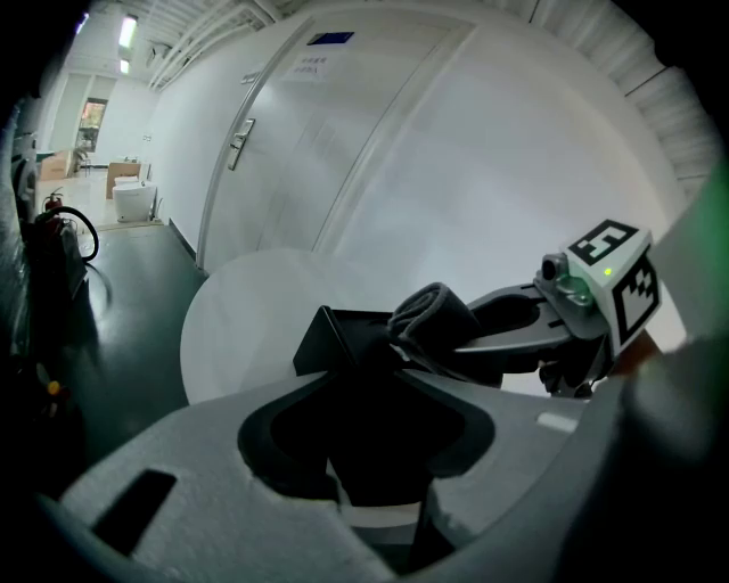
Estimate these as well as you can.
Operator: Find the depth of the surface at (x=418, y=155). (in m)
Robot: 0.513
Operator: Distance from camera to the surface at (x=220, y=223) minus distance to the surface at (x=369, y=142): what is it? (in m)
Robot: 0.371
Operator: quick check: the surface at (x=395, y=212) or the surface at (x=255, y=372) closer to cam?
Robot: surface at (x=255, y=372)
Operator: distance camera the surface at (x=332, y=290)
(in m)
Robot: 0.338
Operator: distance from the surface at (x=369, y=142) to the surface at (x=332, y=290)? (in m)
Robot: 0.614
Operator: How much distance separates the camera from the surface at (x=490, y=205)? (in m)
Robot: 0.480
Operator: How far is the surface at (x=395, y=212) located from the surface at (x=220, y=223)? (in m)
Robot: 1.146
